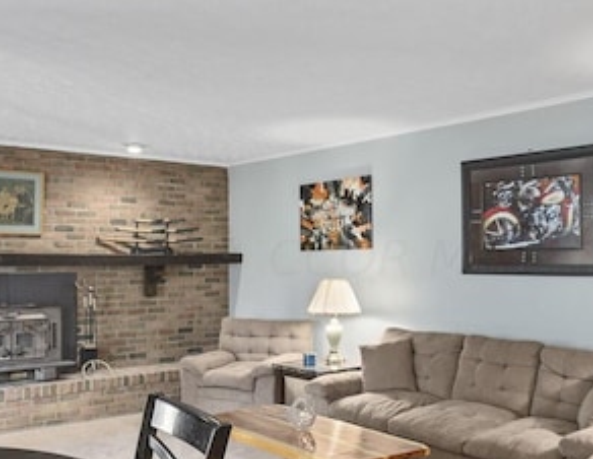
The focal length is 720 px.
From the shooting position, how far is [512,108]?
468cm

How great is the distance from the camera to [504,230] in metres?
4.70

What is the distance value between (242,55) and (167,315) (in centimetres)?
416

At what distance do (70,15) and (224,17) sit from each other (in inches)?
24.0

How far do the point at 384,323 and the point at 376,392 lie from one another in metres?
0.96

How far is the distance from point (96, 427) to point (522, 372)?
11.7 feet

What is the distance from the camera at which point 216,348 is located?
756 cm

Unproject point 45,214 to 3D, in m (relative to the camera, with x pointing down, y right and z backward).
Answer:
(-0.12, -2.13, -6.63)

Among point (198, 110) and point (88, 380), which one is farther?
point (88, 380)

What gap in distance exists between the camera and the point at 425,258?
537 cm

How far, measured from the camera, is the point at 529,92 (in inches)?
167

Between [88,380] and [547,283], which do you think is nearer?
[547,283]

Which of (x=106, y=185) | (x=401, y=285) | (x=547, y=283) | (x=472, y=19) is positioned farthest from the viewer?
(x=106, y=185)

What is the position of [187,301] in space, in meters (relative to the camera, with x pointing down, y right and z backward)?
(0.73, -1.06, -7.45)

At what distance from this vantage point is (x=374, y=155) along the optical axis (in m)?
5.90

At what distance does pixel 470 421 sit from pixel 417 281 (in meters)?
1.66

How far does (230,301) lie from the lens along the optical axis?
7.71 metres

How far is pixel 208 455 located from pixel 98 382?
16.6ft

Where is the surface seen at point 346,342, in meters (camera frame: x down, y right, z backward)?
(0.97, 0.44, -6.14)

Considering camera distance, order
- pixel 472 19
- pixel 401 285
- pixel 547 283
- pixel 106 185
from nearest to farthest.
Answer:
pixel 472 19 < pixel 547 283 < pixel 401 285 < pixel 106 185

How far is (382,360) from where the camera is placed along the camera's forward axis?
4.92 m

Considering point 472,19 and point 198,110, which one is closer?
point 472,19

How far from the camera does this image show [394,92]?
4331 mm
